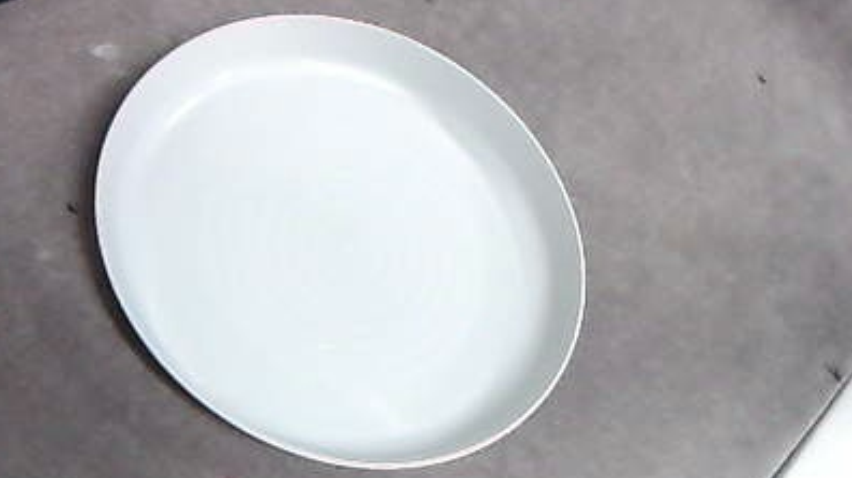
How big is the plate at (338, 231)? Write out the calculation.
Real size ≈ 18.6 cm
Edge pixels: (160, 61), (519, 420)
Apparent size = √((519 − 160)² + (420 − 61)²) = 508 px
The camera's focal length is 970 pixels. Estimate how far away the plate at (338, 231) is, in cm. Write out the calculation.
Distance from the camera = focal length × real size / apparent size = 970 × 18.6 / 508 = 35.5 cm
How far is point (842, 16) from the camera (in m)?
0.552
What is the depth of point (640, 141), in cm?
45.7
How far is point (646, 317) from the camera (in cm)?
42.1
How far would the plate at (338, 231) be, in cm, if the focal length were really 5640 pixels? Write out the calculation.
Distance from the camera = focal length × real size / apparent size = 5640 × 18.6 / 508 = 206.5 cm
